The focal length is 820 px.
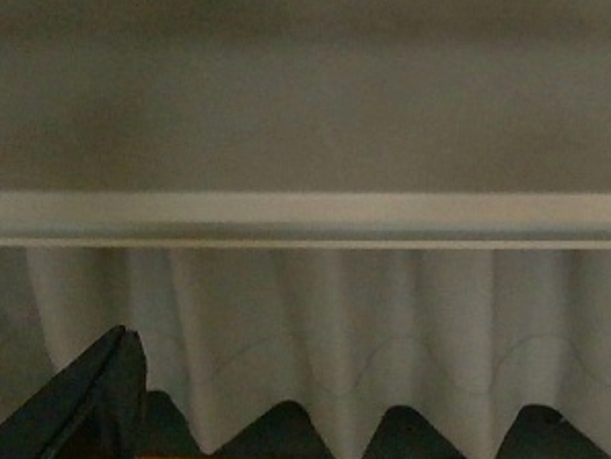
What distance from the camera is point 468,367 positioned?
75.6 cm

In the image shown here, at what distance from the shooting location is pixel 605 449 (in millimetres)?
782

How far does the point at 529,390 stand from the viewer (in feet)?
2.676

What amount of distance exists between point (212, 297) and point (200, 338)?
4.3 cm

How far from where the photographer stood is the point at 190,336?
779mm

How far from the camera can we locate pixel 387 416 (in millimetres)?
865

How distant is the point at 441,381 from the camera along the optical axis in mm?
796

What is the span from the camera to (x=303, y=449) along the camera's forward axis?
860 mm

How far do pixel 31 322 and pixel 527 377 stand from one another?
48.6cm

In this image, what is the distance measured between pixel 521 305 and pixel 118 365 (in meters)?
0.723

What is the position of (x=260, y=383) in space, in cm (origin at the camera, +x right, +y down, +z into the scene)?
(-4.3, 15.2, 83.9)

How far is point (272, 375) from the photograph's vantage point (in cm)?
83.2

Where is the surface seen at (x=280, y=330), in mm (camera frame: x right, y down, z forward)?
(-23, 97, 818)

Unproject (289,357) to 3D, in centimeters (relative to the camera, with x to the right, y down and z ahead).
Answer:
(-1.5, 12.5, 83.2)

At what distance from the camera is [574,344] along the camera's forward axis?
2.530 ft
